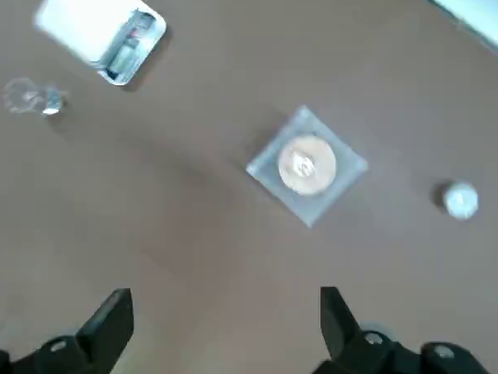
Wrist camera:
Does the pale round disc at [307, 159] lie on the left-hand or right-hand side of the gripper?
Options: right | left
right
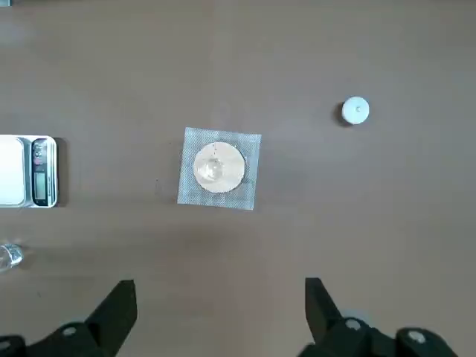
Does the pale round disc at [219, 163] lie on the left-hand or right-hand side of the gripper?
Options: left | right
left
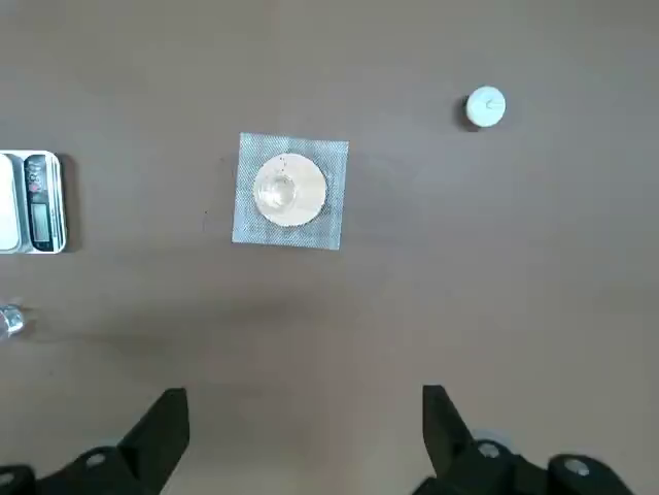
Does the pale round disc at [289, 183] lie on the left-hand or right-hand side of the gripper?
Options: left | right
left
